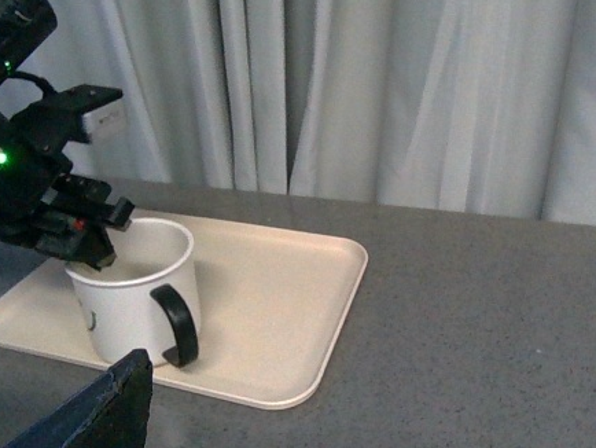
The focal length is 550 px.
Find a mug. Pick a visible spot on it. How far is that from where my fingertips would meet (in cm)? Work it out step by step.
Where the fingertips would meet: at (377, 368), depth ≈ 10.0 cm
Mug: at (139, 304), depth ≈ 38.7 cm
Forward = object depth − fingertip depth = 38.7 − 10.0 = 28.7 cm
Right of the fingertips ≈ -14.6 cm
Down from the fingertips ≈ 1.9 cm
Distance = √(forward² + right² + down²) = √(28.7² + (-14.6)² + 1.9²) = 32.3 cm
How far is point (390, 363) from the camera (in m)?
0.434
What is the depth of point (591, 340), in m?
0.455
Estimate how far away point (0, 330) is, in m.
0.471
